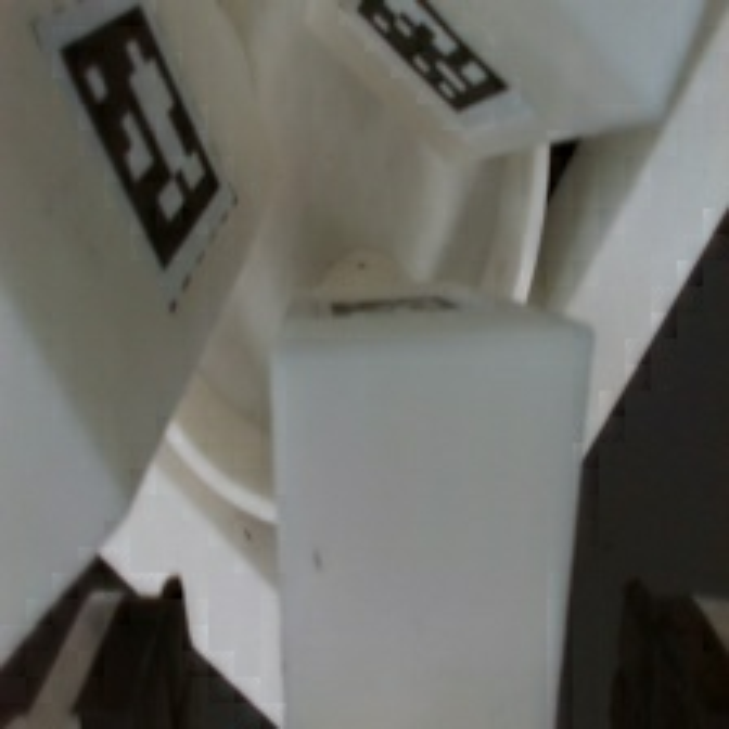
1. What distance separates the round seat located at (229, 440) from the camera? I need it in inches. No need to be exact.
5
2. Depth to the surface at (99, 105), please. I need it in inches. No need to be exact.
3
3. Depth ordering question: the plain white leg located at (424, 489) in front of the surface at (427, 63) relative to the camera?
yes
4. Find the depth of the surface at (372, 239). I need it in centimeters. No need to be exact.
14
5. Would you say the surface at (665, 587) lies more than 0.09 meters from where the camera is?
yes
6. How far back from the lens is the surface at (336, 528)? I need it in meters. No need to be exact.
0.06
